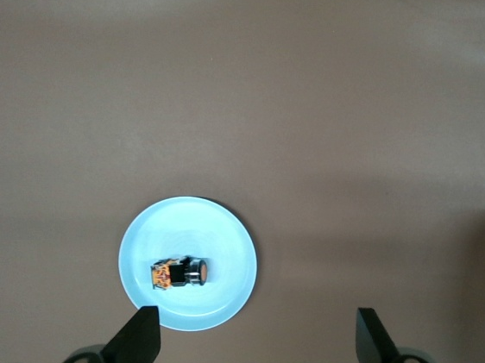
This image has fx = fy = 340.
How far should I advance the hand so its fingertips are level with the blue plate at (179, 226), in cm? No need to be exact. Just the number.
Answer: 29
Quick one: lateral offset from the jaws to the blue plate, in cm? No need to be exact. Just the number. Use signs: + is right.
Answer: -13
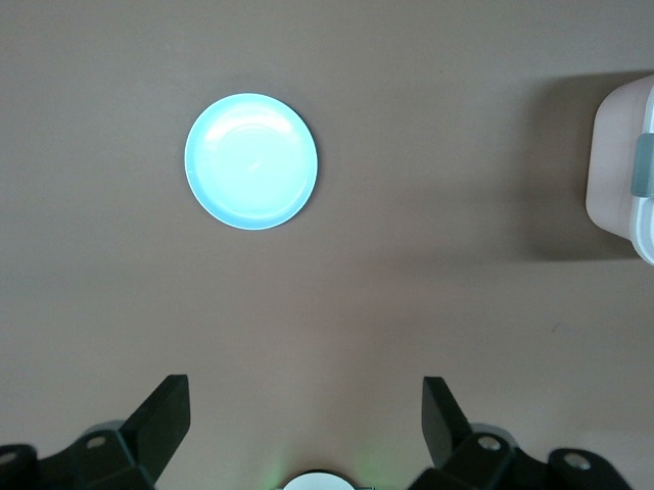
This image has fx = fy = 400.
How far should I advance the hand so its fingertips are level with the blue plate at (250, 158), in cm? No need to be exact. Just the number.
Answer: 41
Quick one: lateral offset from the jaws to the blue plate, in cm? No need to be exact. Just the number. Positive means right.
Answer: -10
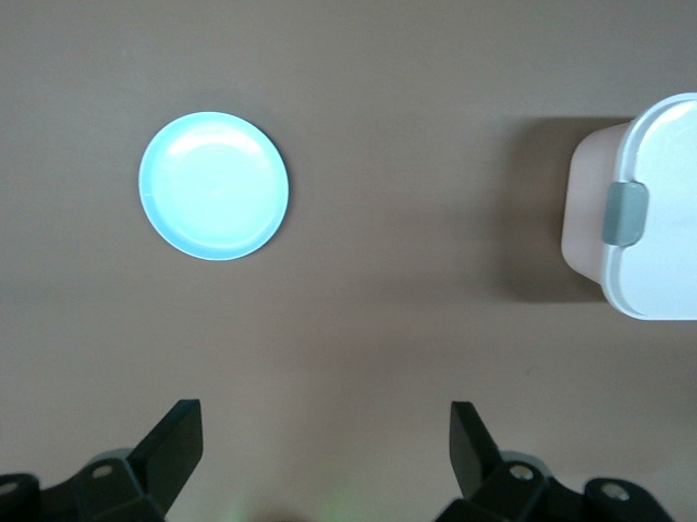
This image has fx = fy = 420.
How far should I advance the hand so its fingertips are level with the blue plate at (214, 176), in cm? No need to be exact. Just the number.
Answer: 39
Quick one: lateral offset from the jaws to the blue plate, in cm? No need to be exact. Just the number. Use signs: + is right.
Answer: -17
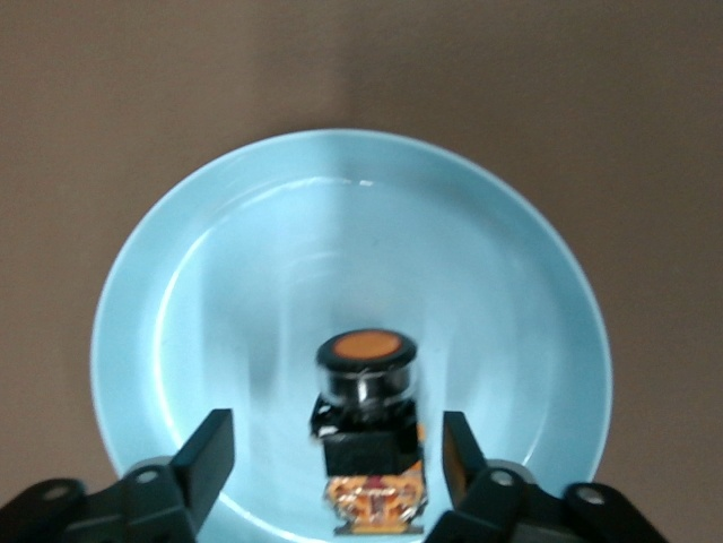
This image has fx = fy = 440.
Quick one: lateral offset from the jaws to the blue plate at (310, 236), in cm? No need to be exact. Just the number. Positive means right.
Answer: -1
